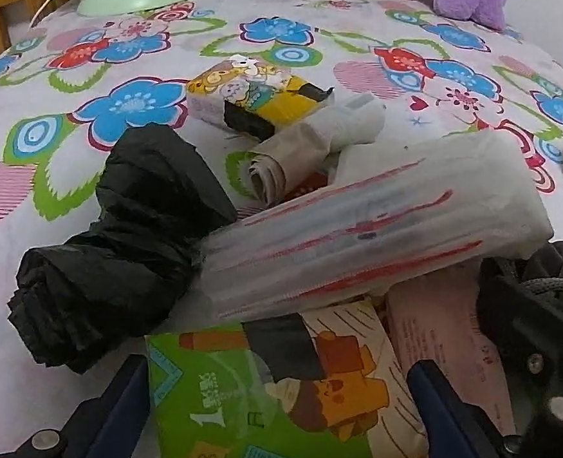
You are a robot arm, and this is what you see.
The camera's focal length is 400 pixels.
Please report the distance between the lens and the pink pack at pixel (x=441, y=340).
That's 129mm.
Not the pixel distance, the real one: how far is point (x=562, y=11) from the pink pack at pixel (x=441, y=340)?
I'd say 831mm.
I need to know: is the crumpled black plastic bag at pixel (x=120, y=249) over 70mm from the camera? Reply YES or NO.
YES
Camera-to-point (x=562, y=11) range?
It's 563mm away.
